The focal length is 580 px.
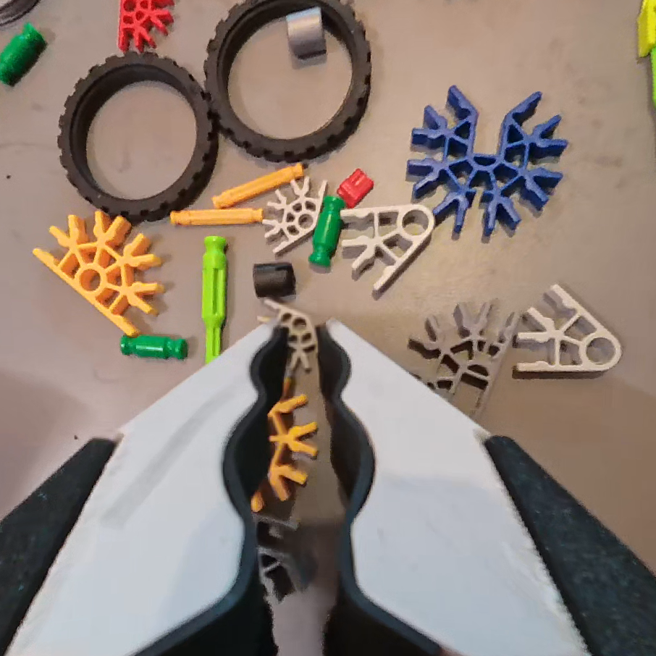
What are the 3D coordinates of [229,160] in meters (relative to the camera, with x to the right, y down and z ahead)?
(-0.027, -0.045, 0.165)

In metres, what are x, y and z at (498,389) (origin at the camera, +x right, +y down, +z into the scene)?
(0.043, 0.017, 0.150)

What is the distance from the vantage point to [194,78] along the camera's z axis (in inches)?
6.62

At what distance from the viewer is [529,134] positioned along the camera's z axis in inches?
6.17

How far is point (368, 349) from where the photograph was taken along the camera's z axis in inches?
4.71

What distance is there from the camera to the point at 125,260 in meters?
0.16

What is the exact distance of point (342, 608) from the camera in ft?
0.23

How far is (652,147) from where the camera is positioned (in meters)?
0.15

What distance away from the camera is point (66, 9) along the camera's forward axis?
17.5 cm

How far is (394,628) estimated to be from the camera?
0.06 meters

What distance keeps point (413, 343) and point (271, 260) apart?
1.73 inches

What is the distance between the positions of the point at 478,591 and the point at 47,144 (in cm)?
16.6

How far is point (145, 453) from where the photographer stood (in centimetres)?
9.0

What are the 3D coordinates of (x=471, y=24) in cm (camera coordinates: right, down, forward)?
(3.6, -7.7, 16.2)
